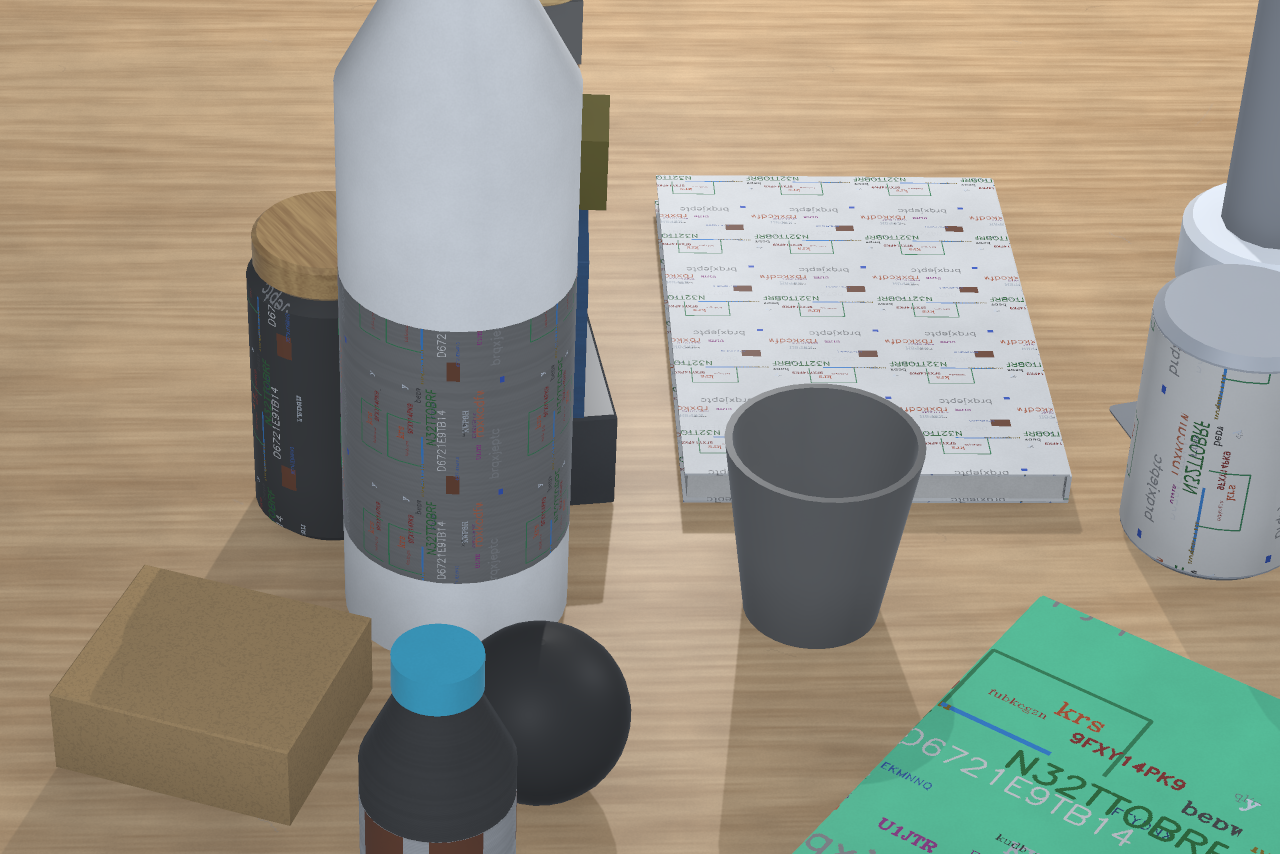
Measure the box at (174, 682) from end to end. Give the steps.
True size: about 10.4 cm
Endpoints: (76, 658), (349, 726)
Apparent size = sqrt((349 - 76)^2 + (726 - 658)^2) = 281 px
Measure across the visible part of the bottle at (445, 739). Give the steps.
True size: about 4.8 cm
Endpoints: (363, 739), (512, 739)
Apparent size = 512 - 363 = 149 px
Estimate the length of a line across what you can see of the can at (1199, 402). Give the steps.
True size: about 12.5 cm
Endpoints: (1199, 268), (1199, 577)
Apparent size = 577 - 268 = 309 px
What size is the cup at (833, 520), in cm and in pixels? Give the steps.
True size: about 10.3 cm
Endpoints: (819, 383), (846, 644)
Apparent size = sqrt((846 - 819)^2 + (644 - 383)^2) = 262 px
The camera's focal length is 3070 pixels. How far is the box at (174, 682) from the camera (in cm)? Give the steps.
Distance = focal length * true size / apparent size = 3070 * 10.4 / 281 = 113.6 cm
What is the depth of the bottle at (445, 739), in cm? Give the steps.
Distance = focal length * true size / apparent size = 3070 * 4.8 / 149 = 98.9 cm
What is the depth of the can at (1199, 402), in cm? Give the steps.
Distance = focal length * true size / apparent size = 3070 * 12.5 / 309 = 124.2 cm
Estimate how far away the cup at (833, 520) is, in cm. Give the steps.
Distance = focal length * true size / apparent size = 3070 * 10.3 / 262 = 120.7 cm
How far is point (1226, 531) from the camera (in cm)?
122.4
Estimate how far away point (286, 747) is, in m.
1.088
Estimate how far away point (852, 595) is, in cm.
118.2
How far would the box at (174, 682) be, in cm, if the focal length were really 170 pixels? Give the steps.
Distance = focal length * true size / apparent size = 170 * 10.4 / 281 = 6.3 cm
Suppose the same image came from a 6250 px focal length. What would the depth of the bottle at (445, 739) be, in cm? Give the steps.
Distance = focal length * true size / apparent size = 6250 * 4.8 / 149 = 201.3 cm
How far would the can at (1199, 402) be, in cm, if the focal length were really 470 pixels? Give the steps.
Distance = focal length * true size / apparent size = 470 * 12.5 / 309 = 19.0 cm
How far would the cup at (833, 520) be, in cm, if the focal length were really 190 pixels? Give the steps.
Distance = focal length * true size / apparent size = 190 * 10.3 / 262 = 7.5 cm
